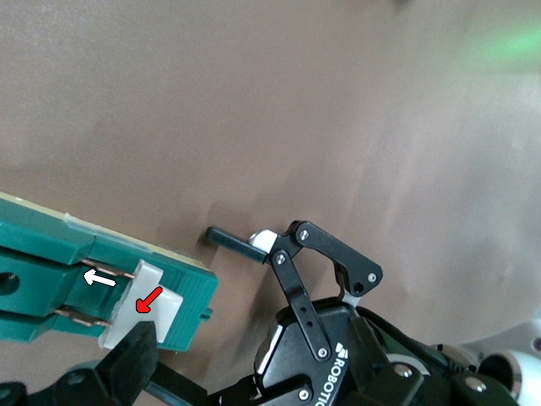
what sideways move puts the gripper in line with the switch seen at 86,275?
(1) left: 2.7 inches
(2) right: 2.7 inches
(1)
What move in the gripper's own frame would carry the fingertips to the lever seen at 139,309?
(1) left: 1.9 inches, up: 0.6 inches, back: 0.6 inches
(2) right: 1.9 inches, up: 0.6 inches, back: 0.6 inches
(1)
